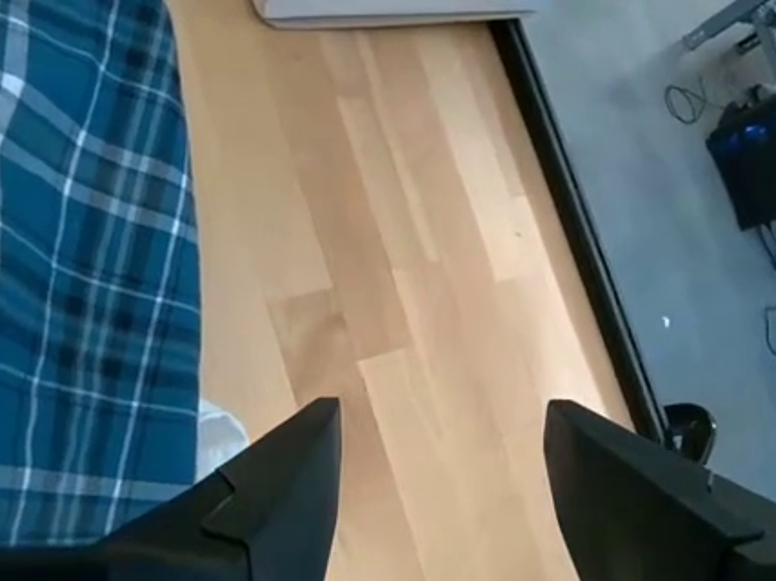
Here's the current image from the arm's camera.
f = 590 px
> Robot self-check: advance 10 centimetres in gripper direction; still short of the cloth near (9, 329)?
Nope
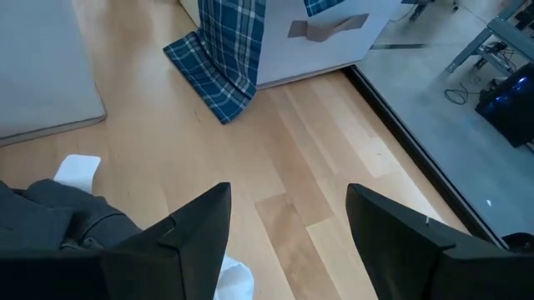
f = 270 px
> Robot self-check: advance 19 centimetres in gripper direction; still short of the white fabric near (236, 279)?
Nope
